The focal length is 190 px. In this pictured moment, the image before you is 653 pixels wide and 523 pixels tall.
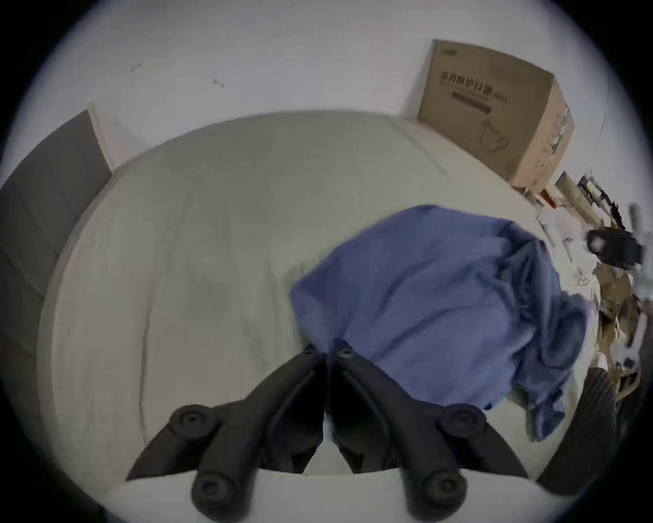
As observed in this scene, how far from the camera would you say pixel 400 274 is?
0.620 ft

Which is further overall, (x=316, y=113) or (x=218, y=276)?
(x=316, y=113)

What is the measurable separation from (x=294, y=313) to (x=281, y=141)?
43.3cm

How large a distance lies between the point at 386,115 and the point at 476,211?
75.6cm

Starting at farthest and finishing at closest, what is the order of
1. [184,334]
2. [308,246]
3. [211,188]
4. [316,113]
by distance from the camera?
1. [316,113]
2. [211,188]
3. [308,246]
4. [184,334]

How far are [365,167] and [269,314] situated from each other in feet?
1.05

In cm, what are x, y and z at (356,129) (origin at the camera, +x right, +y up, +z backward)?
(9.6, 42.6, -52.1)

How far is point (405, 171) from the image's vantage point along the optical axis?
0.35 metres

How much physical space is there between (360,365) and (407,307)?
10.8 cm

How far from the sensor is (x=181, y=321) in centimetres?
15.0

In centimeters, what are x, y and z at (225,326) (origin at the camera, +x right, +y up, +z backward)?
(-9.2, -5.8, -15.5)

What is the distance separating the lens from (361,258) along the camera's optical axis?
0.20 metres

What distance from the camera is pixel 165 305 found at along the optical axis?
15.6cm

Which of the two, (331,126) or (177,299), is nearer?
(177,299)

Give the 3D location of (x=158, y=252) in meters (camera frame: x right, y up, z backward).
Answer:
(-0.226, 0.013, -0.195)

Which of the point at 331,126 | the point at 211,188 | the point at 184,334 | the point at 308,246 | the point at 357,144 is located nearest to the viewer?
the point at 184,334

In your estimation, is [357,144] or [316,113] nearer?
[357,144]

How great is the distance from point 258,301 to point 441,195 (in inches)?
14.09

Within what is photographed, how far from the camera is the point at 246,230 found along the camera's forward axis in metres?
0.22

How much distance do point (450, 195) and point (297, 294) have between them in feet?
1.14

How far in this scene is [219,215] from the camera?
23.9 cm

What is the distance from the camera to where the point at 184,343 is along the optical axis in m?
0.14

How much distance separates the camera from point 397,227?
224 mm
